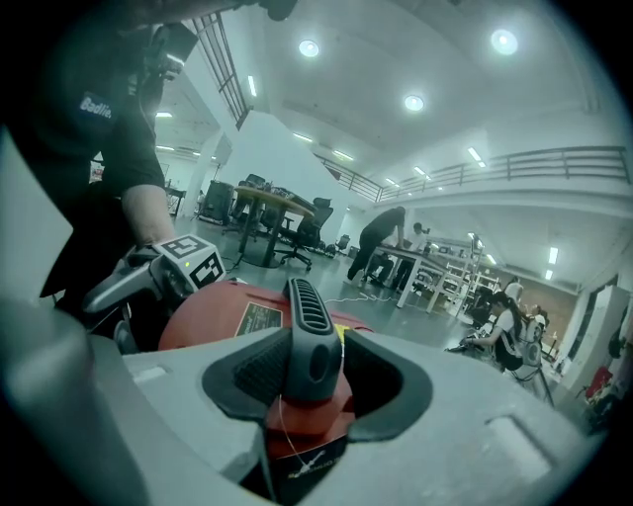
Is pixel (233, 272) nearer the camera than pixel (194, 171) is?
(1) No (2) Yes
2
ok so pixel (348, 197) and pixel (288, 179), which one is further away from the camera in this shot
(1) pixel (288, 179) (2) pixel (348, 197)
2
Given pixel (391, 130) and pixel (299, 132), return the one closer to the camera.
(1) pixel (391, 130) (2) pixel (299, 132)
1
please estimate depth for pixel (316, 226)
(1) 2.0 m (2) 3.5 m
1
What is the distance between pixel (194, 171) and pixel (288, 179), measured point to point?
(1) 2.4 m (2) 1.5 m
1
